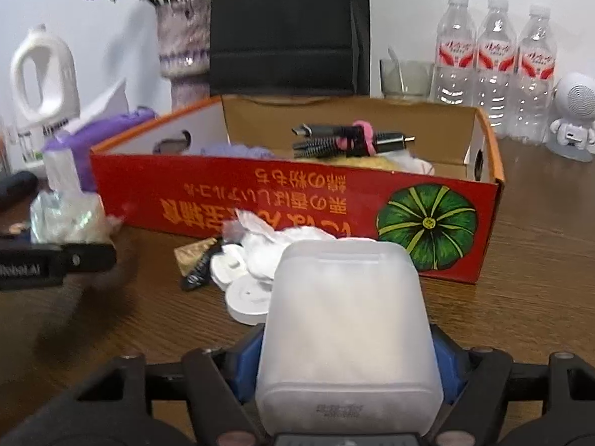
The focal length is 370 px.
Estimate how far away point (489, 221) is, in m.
0.200
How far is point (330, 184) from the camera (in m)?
0.214
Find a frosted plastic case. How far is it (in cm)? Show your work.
Pixel: (346, 322)
Endpoints: (263, 337), (431, 335)
Size in pixels = √((431 − 263)² + (337 − 335)²) = 168 px
Physical size ≈ 5.2 cm
Distance = focal length × physical size / size in pixels = 370 × 5.2 / 168 = 11.5 cm
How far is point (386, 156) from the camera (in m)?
0.269
